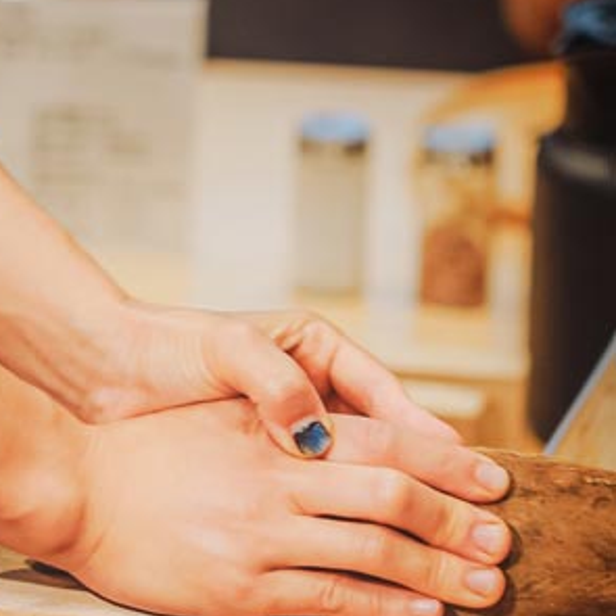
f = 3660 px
Q: Measure longest side of the small jar near [456, 211].
A) 0.31 m
B) 0.17 m
C) 0.10 m
D) 0.05 m
A: C)
Q: Check whether the width of the small jar near [456, 211] is under 0.09 m.
A) Yes
B) No
A: A)
